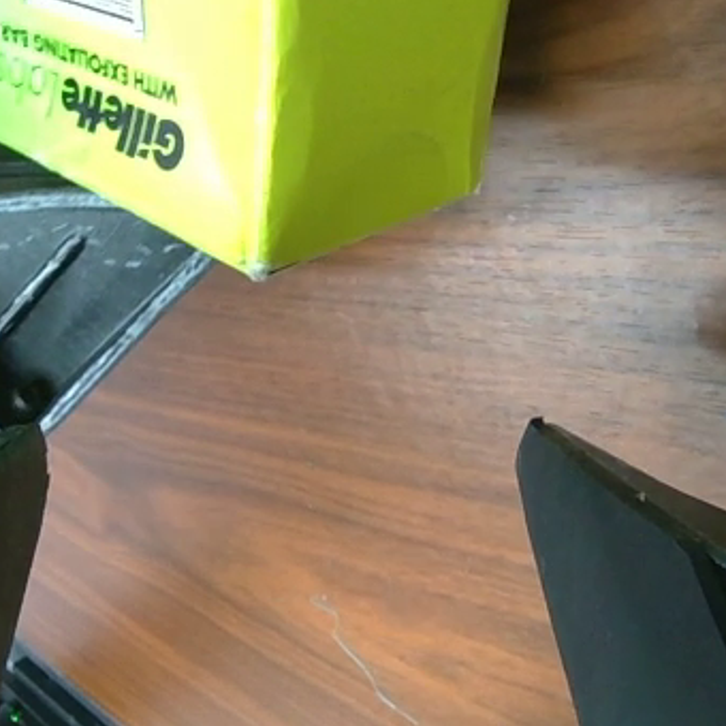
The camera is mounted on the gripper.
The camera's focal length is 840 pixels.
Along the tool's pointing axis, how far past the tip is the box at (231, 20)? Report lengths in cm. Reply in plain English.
In the pointing direction, the distance still to close between the jaws and the box at (231, 20) is 2 cm.

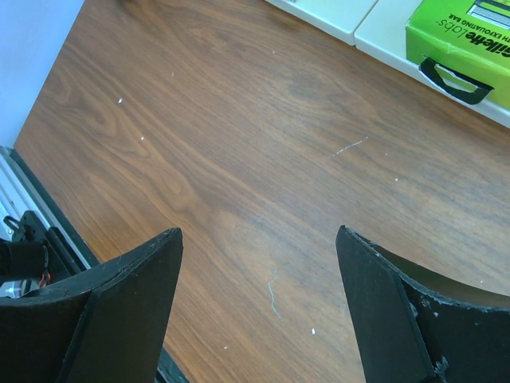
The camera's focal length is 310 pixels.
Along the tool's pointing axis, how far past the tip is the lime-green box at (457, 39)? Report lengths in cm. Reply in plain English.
In the pointing direction, the distance still to close between the jaws and the lime-green box at (457, 39) is 15 cm.

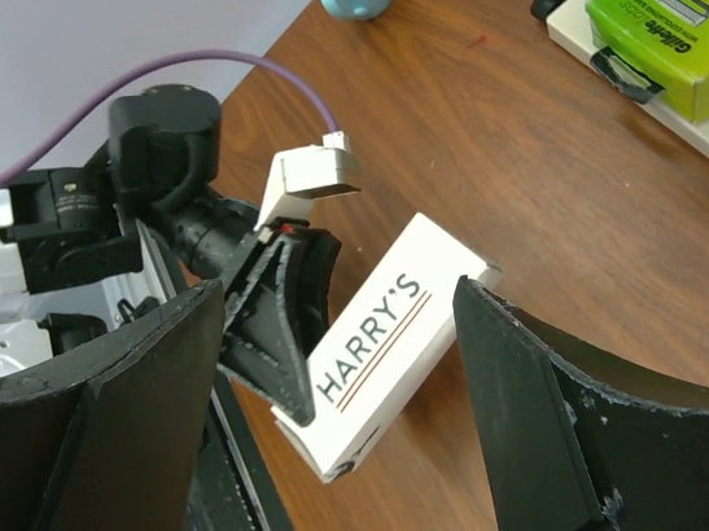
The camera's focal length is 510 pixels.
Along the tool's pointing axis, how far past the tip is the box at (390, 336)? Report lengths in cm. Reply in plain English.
In the pointing direction, the distance still to close between the jaws and the box at (390, 336) is 6 cm.

